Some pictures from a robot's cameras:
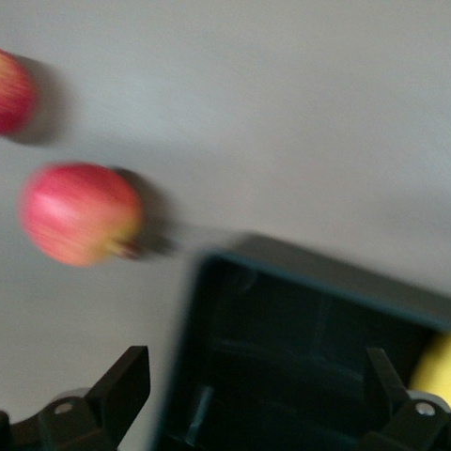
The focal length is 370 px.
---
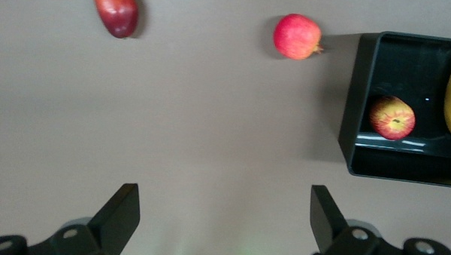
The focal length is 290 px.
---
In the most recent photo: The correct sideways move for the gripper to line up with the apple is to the right.
